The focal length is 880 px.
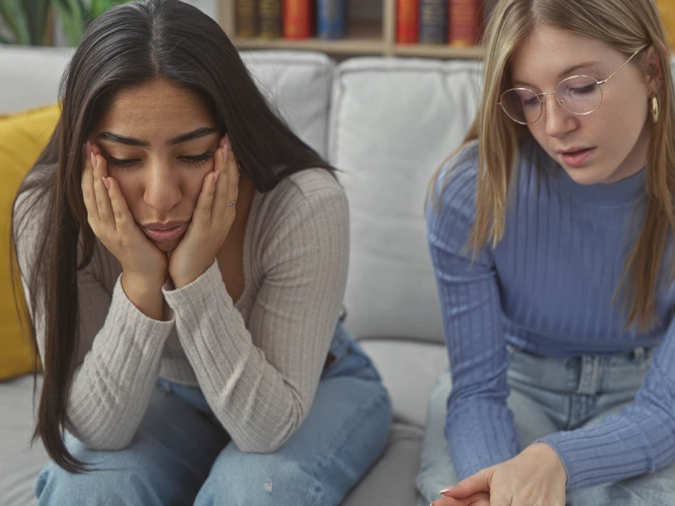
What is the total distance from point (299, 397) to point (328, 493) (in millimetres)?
129

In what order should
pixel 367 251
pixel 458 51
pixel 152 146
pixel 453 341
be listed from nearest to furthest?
pixel 152 146 < pixel 453 341 < pixel 367 251 < pixel 458 51

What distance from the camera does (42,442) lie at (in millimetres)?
1298

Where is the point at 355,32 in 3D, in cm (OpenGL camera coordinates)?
(5, 62, -248)

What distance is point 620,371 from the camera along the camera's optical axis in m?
1.26

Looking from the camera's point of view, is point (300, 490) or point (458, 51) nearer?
point (300, 490)

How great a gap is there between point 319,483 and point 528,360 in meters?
0.39

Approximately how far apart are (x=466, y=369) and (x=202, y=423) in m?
0.39

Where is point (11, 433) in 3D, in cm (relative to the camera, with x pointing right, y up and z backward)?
(-49, -27, -137)

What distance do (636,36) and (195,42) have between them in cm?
52

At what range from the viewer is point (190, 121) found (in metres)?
1.02

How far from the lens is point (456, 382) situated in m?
1.24

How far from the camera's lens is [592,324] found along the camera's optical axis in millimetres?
1234

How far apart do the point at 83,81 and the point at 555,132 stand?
0.55 m

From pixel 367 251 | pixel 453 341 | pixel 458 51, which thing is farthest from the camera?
pixel 458 51

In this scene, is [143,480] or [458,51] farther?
[458,51]

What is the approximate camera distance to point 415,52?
7.51 feet

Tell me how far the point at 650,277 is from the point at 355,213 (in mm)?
591

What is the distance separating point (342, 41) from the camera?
2356mm

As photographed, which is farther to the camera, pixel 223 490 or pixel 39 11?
pixel 39 11

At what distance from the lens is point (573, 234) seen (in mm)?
1209

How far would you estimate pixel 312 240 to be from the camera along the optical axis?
113 centimetres

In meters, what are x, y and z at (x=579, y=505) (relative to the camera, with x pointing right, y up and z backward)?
(0.30, -0.32, -1.08)
